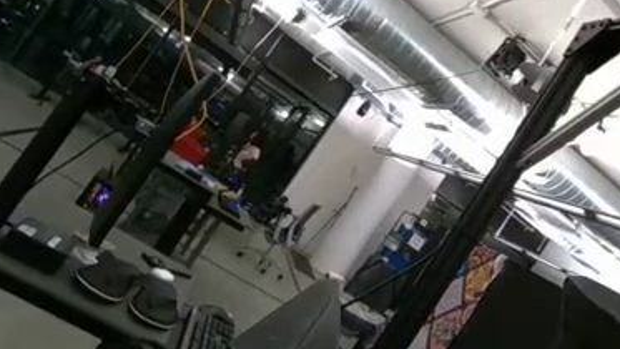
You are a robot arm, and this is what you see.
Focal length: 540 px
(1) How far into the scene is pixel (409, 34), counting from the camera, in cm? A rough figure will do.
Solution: 466 centimetres
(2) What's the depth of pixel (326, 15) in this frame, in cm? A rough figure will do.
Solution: 496 centimetres
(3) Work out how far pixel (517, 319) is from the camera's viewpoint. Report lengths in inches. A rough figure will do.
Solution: 131 inches
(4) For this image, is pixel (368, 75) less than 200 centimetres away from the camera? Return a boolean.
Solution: false
